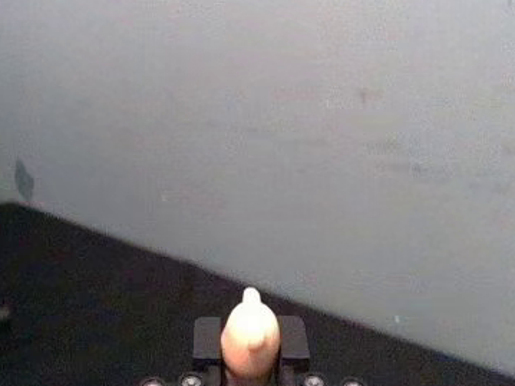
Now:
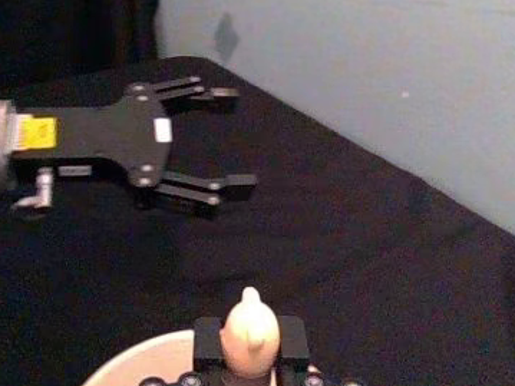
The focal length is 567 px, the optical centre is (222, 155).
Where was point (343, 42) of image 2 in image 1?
[108, 166]
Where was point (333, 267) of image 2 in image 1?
[117, 361]
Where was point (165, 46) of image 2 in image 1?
out of view
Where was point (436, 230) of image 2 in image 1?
[201, 303]
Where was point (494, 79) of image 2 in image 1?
[210, 173]
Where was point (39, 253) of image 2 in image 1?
out of view
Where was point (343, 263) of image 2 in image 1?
[125, 355]
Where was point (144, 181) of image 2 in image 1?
out of view
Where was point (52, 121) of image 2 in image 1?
out of view
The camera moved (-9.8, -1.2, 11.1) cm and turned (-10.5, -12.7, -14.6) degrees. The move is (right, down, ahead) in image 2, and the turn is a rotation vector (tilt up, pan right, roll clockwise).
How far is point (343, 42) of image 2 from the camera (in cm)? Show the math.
Match in image 1: (108, 166)
Lens distortion: small
Without the rotation = (108, 166) rotated by (10.5, 12.7, 14.6) degrees = (248, 49)
Parallax in x = 248 - 343 = -95 px
Pixels from centre = 248 - 222 = 26 px
Depth = (focal length * move right - pixels from centre * move ahead) / parallax = (567 * (-9.8) - 26 * 11.1) / (-95) = (-5556.6 - 288.6) / (-95) = -5845.2 / (-95) = 61.5 cm
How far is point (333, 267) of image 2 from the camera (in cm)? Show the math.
Match in image 1: (117, 361)
Lens distortion: small
Without the rotation = (117, 361) rotated by (10.5, 12.7, 14.6) degrees = (212, 232)
Parallax in x = 212 - 333 = -121 px
Pixels from centre = 212 - 222 = -10 px
Depth = (focal length * move right - pixels from centre * move ahead) / parallax = (567 * (-9.8) - (-10) * 11.1) / (-121) = (-5556.6 - (-111)) / (-121) = -5445.6 / (-121) = 45.0 cm
